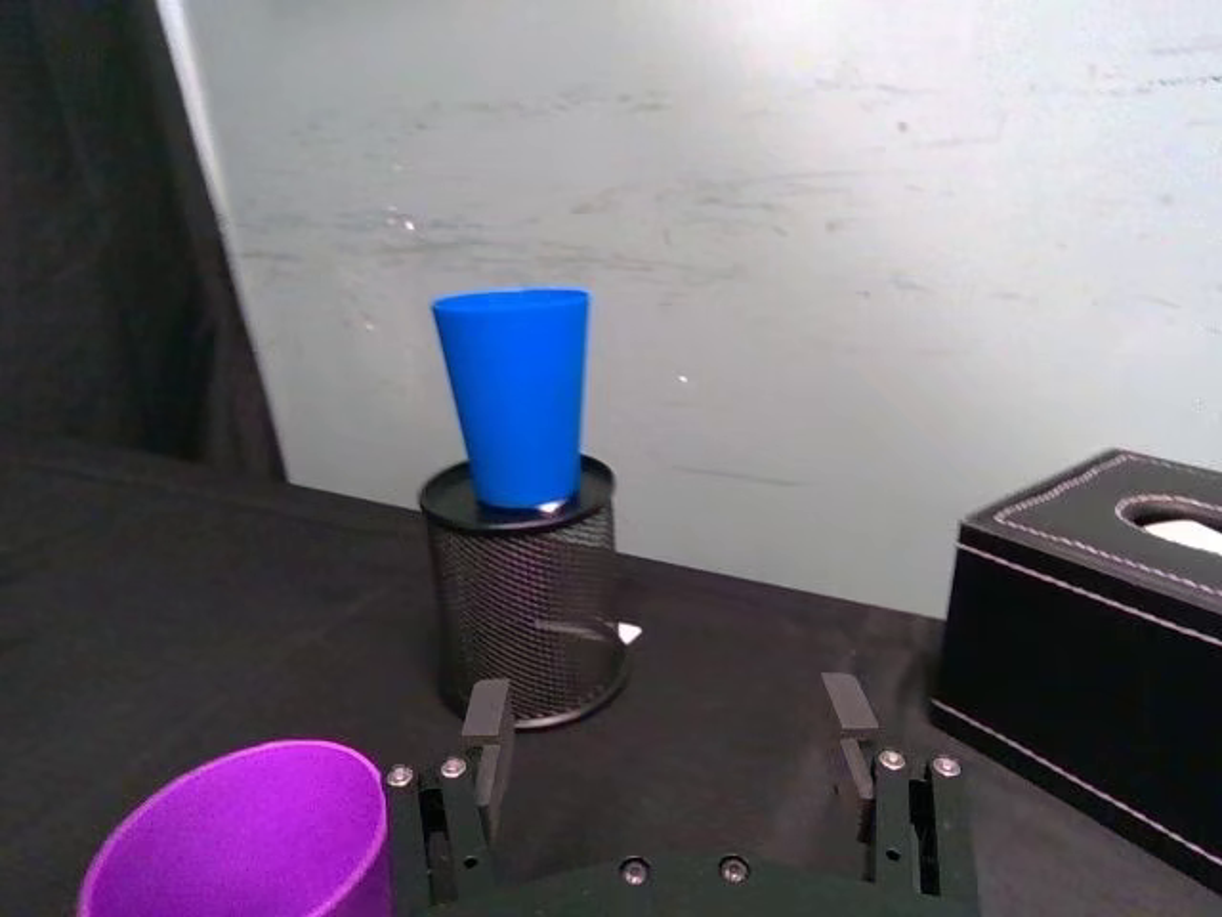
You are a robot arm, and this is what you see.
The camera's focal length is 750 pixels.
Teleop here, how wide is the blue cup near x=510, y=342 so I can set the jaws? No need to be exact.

approx. 2 inches

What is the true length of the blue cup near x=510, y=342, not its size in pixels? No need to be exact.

approx. 4 inches

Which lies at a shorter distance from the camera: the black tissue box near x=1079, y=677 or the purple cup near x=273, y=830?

the purple cup

